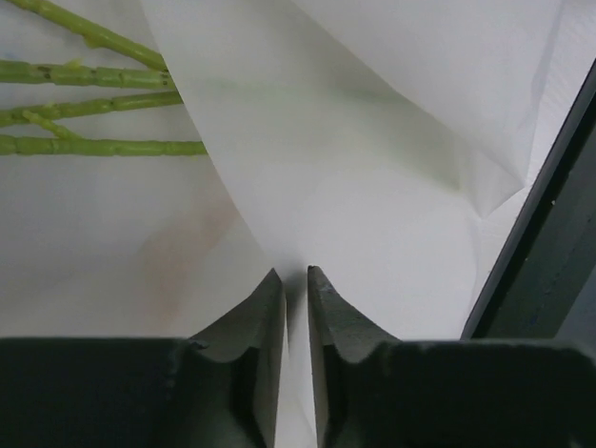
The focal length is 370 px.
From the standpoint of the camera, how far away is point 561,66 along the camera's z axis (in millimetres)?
237

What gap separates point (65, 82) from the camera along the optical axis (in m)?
0.115

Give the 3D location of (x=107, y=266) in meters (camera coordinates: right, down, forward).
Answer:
(-0.075, 0.017, 0.145)

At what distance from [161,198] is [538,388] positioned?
0.139 metres

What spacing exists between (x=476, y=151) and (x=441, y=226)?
0.163ft

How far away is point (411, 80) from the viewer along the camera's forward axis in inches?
7.10

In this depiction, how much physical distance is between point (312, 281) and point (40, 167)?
3.83 inches

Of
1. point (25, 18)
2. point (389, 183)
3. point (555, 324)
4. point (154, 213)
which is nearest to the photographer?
point (25, 18)

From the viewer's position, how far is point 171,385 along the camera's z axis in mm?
32

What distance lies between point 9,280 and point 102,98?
7.2 cm

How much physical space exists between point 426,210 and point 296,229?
0.087 meters

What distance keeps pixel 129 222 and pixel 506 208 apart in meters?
0.246

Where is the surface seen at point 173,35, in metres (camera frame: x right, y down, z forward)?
(-0.042, -0.063, 0.126)

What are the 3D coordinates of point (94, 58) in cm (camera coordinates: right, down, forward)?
(-6.5, -5.3, 11.9)

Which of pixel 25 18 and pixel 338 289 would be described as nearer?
pixel 25 18

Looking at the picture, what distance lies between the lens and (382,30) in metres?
0.162

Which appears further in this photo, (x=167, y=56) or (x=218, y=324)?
(x=167, y=56)

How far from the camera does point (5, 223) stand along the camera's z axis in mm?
124

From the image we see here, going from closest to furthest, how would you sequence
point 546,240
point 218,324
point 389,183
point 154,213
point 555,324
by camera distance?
1. point 218,324
2. point 154,213
3. point 389,183
4. point 546,240
5. point 555,324

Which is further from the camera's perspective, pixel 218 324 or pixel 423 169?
pixel 423 169

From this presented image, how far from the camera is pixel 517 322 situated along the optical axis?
0.339 metres

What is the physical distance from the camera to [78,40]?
11.6cm

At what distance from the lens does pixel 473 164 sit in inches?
8.96
